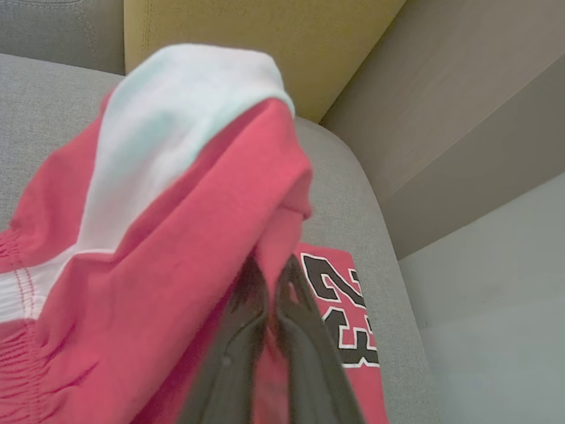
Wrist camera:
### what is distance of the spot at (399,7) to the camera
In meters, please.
0.391 m

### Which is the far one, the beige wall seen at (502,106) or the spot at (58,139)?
the beige wall seen at (502,106)

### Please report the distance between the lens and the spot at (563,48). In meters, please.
0.276 m

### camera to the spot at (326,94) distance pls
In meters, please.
0.477 m

